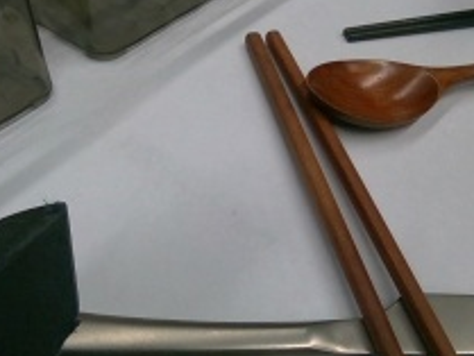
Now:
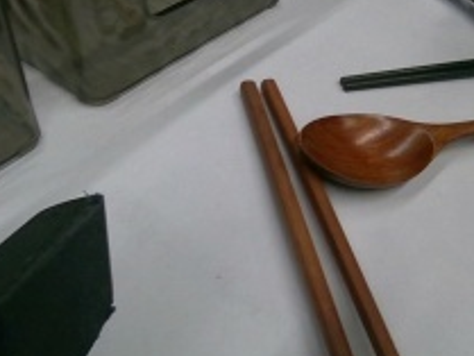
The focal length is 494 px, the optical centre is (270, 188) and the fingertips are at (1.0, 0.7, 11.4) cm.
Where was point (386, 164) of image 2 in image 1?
[393, 106]
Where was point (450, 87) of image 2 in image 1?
[452, 35]
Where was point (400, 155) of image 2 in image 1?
[405, 97]
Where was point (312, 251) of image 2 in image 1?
[325, 186]
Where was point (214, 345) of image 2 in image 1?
[233, 272]
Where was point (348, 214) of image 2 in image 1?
[358, 152]
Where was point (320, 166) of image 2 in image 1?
[329, 106]
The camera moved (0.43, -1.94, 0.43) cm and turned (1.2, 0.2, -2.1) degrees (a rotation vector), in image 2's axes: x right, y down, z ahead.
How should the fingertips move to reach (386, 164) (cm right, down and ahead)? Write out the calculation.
Same point in image 1: (393, 106)
Lens distortion: small
Without the rotation = (393, 106) rotated by (-1.2, -0.2, 2.1) degrees = (394, 121)
Disparity in y = 121 - 164 = -43 px
Pixels from centre = 121 - 188 = -67 px
Depth = (focal length * move down - pixels from centre * move ahead) / disparity = (494 * (-1.94) - (-67) * 0.43) / (-43) = (-958.36 - (-28.81)) / (-43) = -929.55 / (-43) = 21.6 cm
Right of the camera = (x - centre x) * depth / focal length = (386 - 270) * 21.6 / 494 = 5.1 cm
Down from the camera = (y - centre y) * depth / focal length = (164 - 188) * 21.6 / 494 = -1.0 cm
From the fingertips = (right, down, depth) - fingertips = (5.1, -1.0, 21.6) - (1.0, 0.7, 11.4) = (4.1, -1.7, 10.2) cm
Would the fingertips close on that exact spot? no
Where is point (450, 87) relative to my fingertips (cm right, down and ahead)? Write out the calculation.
Same point in image 1: (452, 35)
Lens distortion: small
Without the rotation = (452, 35) rotated by (-1.2, -0.2, 2.1) degrees = (454, 53)
Disparity in y = 53 - 87 = -34 px
Pixels from centre = 53 - 188 = -135 px
Depth = (focal length * move down - pixels from centre * move ahead) / disparity = (494 * (-1.94) - (-135) * 0.43) / (-34) = (-958.36 - (-58.05)) / (-34) = -900.31 / (-34) = 26.5 cm
Right of the camera = (x - centre x) * depth / focal length = (450 - 270) * 26.5 / 494 = 9.7 cm
Down from the camera = (y - centre y) * depth / focal length = (87 - 188) * 26.5 / 494 = -5.4 cm
From the fingertips = (right, down, depth) - fingertips = (9.7, -5.4, 26.5) - (1.0, 0.7, 11.4) = (8.7, -6.1, 15.1) cm
Would the fingertips close on that exact spot? no
